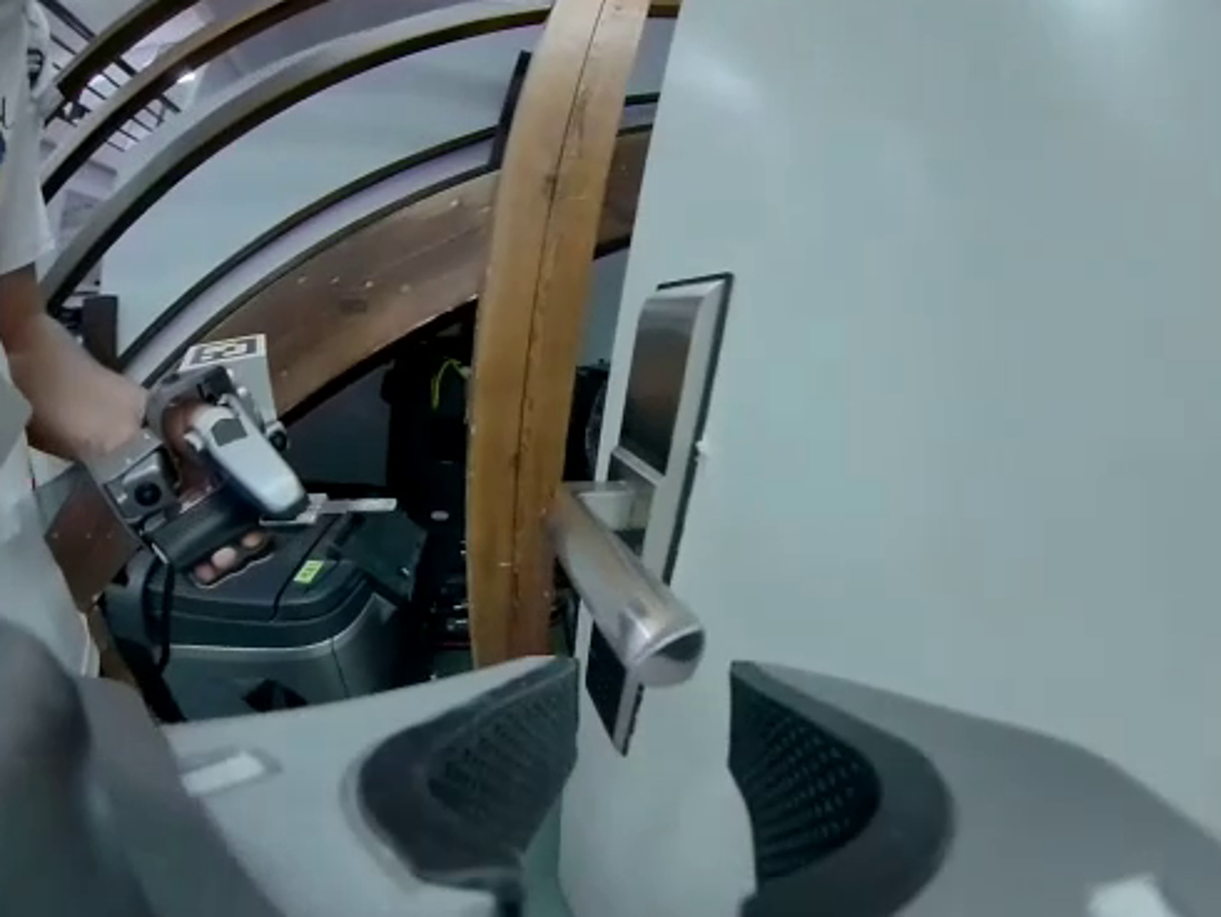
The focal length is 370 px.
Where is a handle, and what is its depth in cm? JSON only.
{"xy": [659, 639], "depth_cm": 10.6}
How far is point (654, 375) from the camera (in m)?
0.19
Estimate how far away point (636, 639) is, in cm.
10.7
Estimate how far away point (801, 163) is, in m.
0.11
